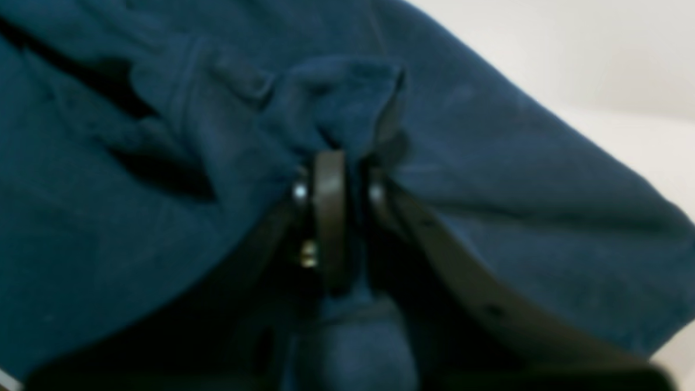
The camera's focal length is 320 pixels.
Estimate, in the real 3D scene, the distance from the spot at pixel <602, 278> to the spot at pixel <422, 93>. 11.7 centimeters.
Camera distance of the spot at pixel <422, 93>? 14.1 centimeters.
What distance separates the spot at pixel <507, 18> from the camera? 15.8 centimeters.
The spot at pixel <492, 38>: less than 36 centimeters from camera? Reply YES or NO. YES.
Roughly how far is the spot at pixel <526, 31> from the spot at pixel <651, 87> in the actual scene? 7.0 centimeters.
